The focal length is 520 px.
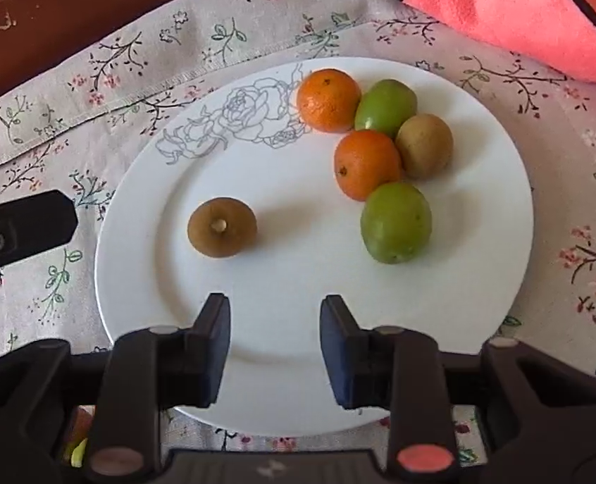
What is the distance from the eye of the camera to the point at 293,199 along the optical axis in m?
0.253

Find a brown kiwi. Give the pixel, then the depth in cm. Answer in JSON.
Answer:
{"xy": [425, 146], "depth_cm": 22.0}

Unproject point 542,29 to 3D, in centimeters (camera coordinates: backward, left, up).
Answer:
(-24.3, -13.3, 11.0)

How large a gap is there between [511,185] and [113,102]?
0.855ft

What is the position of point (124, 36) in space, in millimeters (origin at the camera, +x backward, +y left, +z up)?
(-316, 115, 135)

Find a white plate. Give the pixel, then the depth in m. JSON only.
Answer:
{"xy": [150, 294], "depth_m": 0.236}

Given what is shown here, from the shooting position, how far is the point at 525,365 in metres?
0.084

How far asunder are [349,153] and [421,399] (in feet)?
0.528

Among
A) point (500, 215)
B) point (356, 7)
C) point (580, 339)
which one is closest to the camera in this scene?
point (580, 339)

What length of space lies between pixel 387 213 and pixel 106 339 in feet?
0.482

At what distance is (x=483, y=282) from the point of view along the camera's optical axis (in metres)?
0.198

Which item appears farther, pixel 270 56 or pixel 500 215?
pixel 270 56

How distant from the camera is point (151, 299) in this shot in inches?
9.25

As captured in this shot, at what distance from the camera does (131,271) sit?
0.801 feet

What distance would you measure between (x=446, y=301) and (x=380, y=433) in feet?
0.187

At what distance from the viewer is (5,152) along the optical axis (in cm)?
34.2

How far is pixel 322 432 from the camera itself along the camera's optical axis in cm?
18.0

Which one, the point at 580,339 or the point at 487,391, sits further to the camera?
the point at 580,339

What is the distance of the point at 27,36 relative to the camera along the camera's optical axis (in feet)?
1.066
